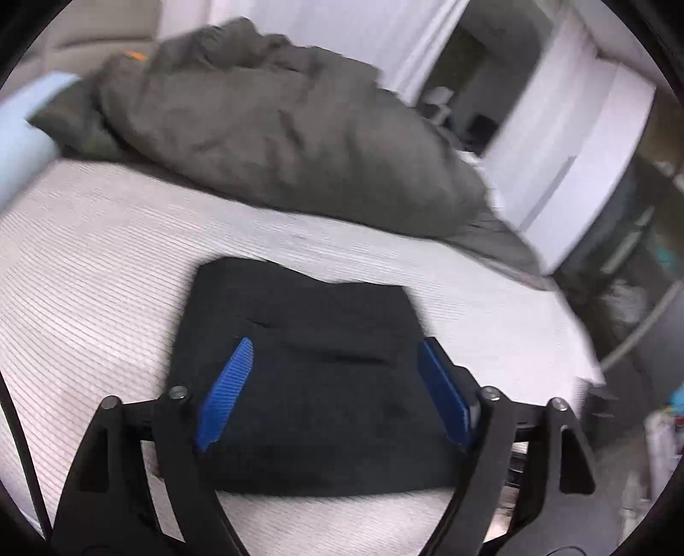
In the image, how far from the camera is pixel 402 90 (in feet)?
4.637

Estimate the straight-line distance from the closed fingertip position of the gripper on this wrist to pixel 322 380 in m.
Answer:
0.147

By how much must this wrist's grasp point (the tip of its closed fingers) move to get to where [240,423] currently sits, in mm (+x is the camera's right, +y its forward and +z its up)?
(-85, 67, -96)

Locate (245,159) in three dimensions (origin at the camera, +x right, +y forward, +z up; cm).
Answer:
(-16.0, 41.3, 20.5)

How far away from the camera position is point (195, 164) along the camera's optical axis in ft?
1.249

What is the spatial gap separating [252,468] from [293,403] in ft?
0.249

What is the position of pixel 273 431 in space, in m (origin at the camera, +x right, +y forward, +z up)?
(-0.056, 0.202, -0.138)

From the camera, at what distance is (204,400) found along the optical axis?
69mm

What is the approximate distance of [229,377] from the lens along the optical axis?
93 mm

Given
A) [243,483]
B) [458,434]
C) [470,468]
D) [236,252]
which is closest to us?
[470,468]

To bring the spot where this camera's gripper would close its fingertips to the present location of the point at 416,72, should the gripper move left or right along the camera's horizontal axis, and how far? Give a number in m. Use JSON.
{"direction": "right", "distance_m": 0.530}

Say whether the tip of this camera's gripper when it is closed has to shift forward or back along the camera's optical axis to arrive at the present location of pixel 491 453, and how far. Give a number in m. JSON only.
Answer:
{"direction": "back", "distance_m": 0.083}

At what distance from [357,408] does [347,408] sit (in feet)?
0.036

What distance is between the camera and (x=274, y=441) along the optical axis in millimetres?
195

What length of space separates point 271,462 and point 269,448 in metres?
0.013

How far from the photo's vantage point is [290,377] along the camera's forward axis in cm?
24.8

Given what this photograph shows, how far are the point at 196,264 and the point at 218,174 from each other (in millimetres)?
174

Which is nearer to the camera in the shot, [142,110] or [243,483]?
[243,483]

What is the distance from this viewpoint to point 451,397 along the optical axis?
0.078 metres

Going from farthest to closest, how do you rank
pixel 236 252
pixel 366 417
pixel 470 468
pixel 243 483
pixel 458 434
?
1. pixel 236 252
2. pixel 366 417
3. pixel 243 483
4. pixel 458 434
5. pixel 470 468

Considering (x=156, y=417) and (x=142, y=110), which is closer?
(x=156, y=417)

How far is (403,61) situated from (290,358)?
72.84 inches

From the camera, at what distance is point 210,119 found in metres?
0.395

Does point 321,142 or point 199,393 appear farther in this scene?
point 321,142

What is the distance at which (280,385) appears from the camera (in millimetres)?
238

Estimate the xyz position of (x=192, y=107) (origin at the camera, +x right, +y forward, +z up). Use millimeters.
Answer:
(-284, 384, 332)

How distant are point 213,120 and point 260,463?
0.530 m
